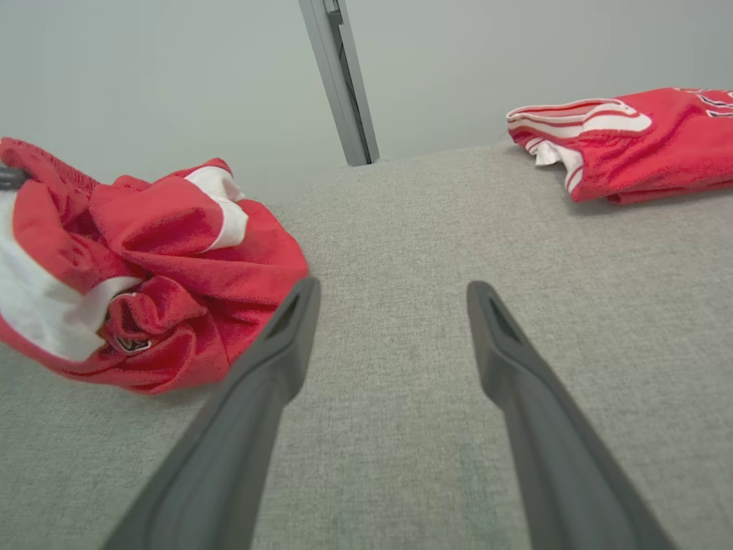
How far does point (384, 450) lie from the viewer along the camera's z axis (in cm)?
16.1

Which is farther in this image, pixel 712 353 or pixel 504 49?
pixel 504 49

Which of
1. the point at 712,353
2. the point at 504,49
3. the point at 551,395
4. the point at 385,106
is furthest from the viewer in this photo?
the point at 385,106

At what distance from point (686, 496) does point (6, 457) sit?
32.2 centimetres

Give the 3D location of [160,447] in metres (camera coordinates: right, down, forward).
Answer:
(-0.100, 0.084, 0.189)

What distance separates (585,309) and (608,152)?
0.110 metres

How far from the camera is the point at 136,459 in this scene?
188 mm

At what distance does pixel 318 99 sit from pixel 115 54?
338 mm

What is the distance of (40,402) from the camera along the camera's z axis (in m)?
0.233

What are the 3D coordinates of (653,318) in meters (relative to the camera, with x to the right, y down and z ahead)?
(0.144, 0.022, 0.175)

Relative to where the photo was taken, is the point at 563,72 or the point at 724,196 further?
the point at 563,72

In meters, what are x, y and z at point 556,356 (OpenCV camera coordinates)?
(0.090, 0.039, 0.172)

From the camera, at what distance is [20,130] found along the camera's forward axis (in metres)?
0.738

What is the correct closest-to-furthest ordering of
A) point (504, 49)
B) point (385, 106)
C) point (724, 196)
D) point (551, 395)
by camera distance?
point (551, 395)
point (724, 196)
point (504, 49)
point (385, 106)

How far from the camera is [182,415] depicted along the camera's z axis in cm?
19.8

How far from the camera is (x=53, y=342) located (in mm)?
158

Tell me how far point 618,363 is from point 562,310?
3.7 centimetres

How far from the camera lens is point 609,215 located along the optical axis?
0.781ft

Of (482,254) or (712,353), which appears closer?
(712,353)

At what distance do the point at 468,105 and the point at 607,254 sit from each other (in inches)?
19.73

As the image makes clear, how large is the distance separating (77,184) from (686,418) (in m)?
0.301

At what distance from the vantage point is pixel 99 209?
187mm

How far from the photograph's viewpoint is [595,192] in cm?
22.9
